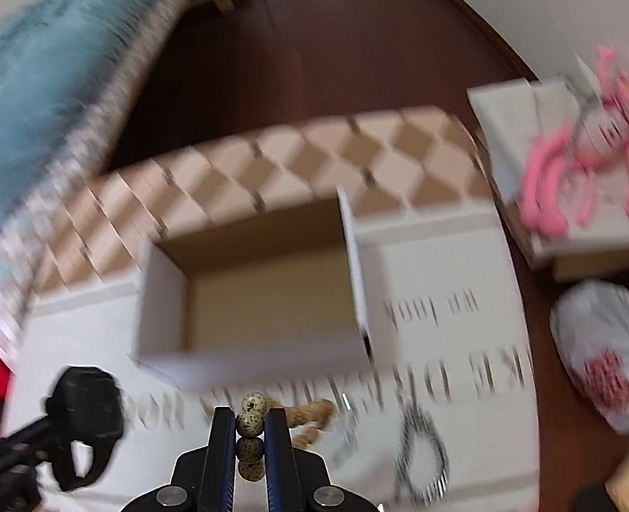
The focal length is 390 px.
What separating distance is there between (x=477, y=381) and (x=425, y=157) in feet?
0.791

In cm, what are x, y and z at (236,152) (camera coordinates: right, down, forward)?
(-9.5, -13.4, 47.9)

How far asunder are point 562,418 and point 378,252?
598 millimetres

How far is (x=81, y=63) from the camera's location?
621mm

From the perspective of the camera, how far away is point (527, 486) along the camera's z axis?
0.747 ft

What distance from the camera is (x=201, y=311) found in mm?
364

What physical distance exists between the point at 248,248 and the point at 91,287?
220mm

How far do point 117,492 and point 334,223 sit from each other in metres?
0.324

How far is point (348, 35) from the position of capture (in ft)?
4.792

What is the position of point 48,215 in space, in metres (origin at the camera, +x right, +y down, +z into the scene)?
(-0.435, -0.085, 0.540)

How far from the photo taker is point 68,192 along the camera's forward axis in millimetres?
582

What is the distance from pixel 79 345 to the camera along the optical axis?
0.379m

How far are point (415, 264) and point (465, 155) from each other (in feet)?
0.501

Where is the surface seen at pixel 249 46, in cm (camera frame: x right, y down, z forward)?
(-25.2, -96.8, 158.6)

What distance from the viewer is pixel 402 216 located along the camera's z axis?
0.375 meters

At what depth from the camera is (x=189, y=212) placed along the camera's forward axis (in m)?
0.442

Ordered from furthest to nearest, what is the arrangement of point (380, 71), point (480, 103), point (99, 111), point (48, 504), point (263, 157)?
point (380, 71) > point (480, 103) > point (99, 111) > point (263, 157) > point (48, 504)

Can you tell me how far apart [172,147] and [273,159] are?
988 millimetres

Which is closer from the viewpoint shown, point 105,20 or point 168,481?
point 168,481

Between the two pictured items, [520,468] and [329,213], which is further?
[329,213]

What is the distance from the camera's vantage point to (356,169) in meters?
0.419

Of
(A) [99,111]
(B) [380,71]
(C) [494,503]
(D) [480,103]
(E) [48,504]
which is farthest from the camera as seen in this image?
(B) [380,71]

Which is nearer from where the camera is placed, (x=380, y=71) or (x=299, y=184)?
(x=299, y=184)
